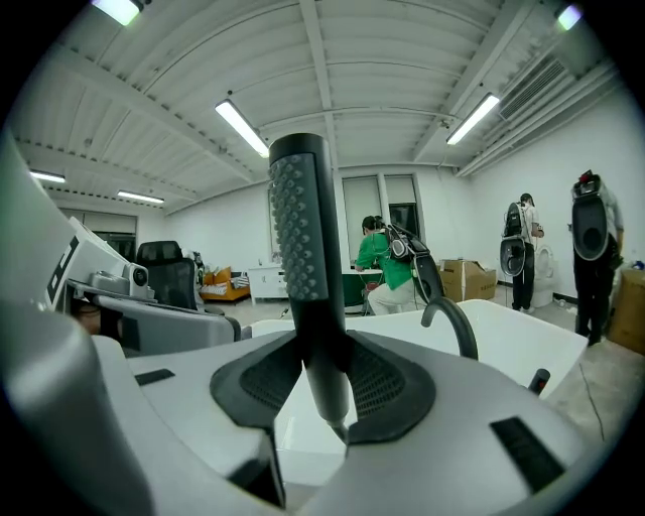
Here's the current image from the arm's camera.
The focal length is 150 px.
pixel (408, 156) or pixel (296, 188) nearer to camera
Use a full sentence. Looking at pixel (408, 156) and pixel (296, 188), the camera sits closer to pixel (296, 188).
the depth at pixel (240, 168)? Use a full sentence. The z-distance from the camera to pixel (240, 168) is 2.66m.
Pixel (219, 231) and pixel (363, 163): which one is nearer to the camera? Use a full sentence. Out of pixel (219, 231) and pixel (363, 163), closest to the camera is pixel (363, 163).
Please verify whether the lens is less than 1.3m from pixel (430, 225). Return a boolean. false
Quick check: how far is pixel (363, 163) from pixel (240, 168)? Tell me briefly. Straight-line distance, pixel (363, 163) to pixel (240, 168): 2.57m.
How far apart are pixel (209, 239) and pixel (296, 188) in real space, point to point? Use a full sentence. Measured point to point, pixel (209, 239) and pixel (296, 188) are 4.79m apart.
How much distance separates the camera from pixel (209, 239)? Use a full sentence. The distance from the camera to pixel (209, 239) is 3.62m.
